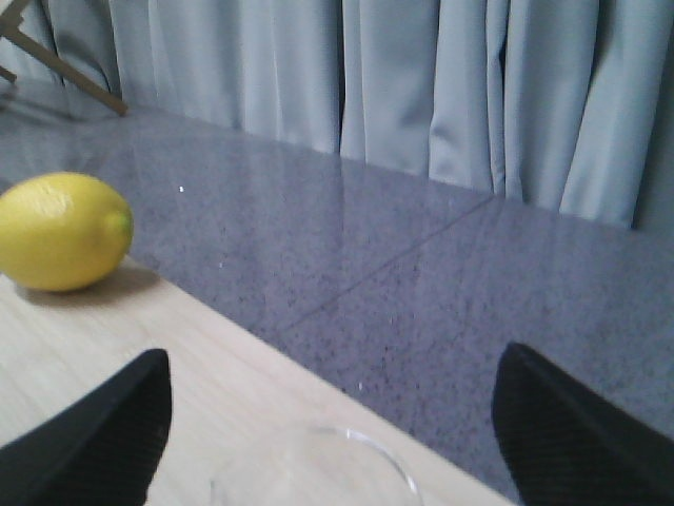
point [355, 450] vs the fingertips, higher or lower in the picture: lower
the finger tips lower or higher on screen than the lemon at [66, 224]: lower
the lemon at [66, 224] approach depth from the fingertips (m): 0.160
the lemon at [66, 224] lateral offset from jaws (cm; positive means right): -14.1
